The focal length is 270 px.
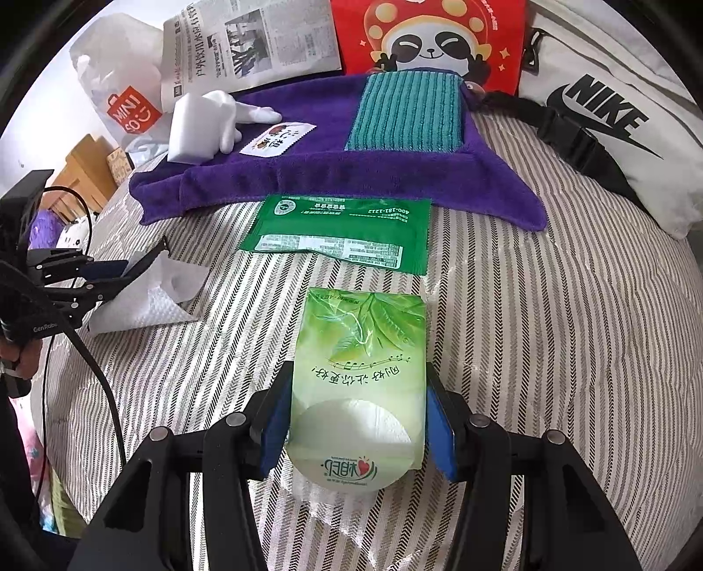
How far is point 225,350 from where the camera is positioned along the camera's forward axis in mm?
143

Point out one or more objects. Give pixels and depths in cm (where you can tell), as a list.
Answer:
- red panda bag (434,39)
- green tissue pack (364,346): 10.5 cm
- newspaper (246,44)
- white Nike bag (615,114)
- flat green packet (343,232): 16.5 cm
- purple towel (307,175): 17.1 cm

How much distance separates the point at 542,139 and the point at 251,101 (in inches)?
14.77

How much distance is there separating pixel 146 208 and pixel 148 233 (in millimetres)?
30

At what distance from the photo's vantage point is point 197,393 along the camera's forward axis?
13.1 centimetres

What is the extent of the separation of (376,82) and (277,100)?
0.564 feet

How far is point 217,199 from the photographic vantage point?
0.635ft

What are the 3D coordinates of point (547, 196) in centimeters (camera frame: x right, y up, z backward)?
(15.3, 8.2, -16.7)

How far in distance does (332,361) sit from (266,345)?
0.056 m

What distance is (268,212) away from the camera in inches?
7.25

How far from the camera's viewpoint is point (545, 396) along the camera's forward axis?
106 mm

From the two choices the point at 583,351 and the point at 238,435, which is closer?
the point at 238,435

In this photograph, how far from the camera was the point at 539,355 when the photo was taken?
11.5 cm

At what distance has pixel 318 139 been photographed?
22.9 centimetres

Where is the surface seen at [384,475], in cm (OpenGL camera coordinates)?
(1.0, -6.5, -8.4)

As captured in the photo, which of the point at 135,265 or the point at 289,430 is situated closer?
the point at 289,430

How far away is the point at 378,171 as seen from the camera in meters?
0.159

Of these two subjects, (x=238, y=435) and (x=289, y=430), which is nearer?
(x=238, y=435)
